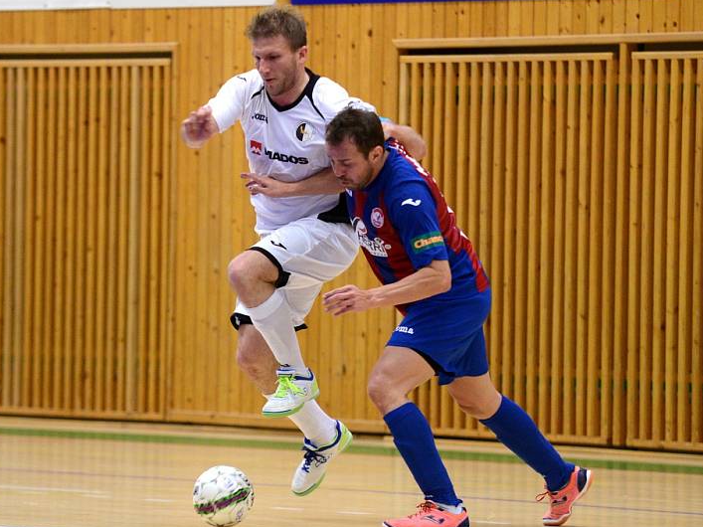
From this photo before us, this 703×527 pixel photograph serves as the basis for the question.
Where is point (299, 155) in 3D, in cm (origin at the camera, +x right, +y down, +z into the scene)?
(-21, -45, 1153)

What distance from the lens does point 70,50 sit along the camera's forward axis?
20.2 m

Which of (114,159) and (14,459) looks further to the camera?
(114,159)

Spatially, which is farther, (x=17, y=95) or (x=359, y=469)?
(x=17, y=95)

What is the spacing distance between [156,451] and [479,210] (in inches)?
119

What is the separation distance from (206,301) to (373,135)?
9.42 meters

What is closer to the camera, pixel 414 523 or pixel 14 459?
pixel 414 523

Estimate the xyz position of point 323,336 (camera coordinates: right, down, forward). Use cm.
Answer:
(-19, 50, 1908)

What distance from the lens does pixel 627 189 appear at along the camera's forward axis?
1785cm

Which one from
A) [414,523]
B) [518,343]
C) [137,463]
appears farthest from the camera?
[518,343]

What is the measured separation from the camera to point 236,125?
19410 millimetres

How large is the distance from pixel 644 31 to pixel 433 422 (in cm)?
305

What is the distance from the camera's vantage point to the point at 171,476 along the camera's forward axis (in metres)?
14.3

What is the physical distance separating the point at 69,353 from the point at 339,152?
10.4 metres

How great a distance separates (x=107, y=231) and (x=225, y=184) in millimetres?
1176

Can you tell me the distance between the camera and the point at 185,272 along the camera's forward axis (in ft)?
65.0

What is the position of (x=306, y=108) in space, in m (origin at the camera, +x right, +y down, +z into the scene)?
(-0.19, -0.64, 11.51)

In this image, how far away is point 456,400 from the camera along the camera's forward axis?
1114 centimetres

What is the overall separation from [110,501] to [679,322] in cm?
624

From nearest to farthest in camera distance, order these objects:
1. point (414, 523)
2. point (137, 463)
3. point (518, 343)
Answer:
point (414, 523) → point (137, 463) → point (518, 343)

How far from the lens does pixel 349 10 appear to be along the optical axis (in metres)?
18.8

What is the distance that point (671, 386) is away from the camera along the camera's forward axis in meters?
17.5

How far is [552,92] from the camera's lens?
59.8 ft
